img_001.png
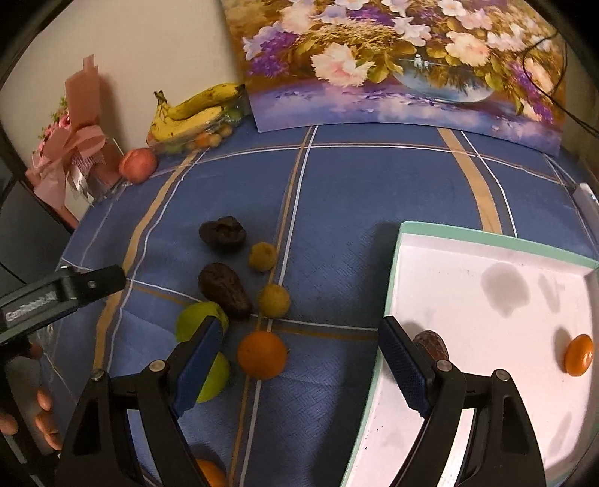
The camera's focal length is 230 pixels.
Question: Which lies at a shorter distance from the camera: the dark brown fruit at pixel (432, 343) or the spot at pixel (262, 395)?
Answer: The dark brown fruit at pixel (432, 343).

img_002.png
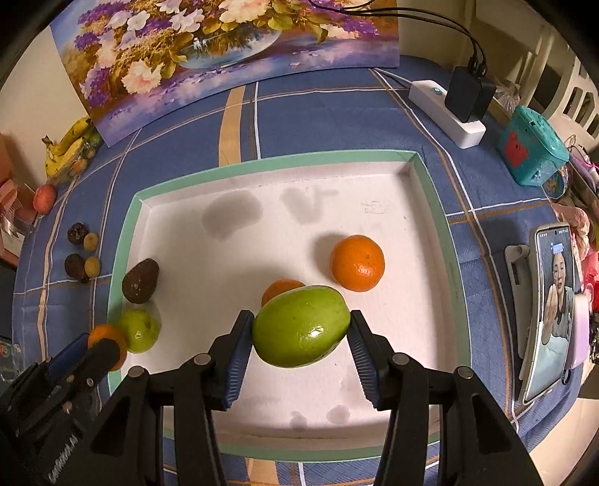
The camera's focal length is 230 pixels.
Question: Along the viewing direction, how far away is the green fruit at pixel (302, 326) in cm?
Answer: About 8.7 centimeters.

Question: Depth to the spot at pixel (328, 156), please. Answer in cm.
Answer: About 18.1 centimeters.

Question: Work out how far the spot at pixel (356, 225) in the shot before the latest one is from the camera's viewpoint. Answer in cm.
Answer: About 20.1 centimeters.

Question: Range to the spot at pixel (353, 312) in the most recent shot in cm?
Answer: About 10.3 centimeters.

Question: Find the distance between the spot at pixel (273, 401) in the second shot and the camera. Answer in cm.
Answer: About 14.4 centimeters.

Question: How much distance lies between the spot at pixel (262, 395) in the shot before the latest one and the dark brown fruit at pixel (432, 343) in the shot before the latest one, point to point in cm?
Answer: About 12.2 centimeters.

